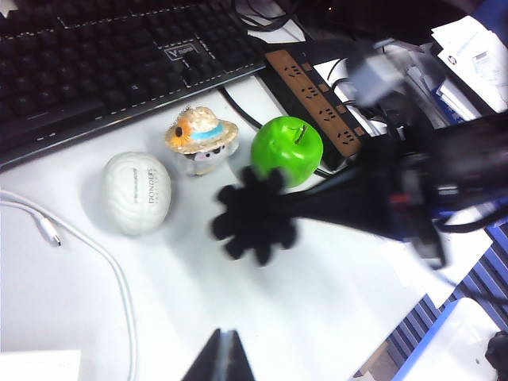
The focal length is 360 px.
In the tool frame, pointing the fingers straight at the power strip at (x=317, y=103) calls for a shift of 0.084 m right and 0.056 m down.
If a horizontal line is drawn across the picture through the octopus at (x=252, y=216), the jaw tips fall below it.
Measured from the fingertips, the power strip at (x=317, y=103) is 0.446 m away.
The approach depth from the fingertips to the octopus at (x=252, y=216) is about 0.179 m.
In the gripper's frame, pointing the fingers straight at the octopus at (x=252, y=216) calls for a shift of 0.001 m right and 0.079 m down.
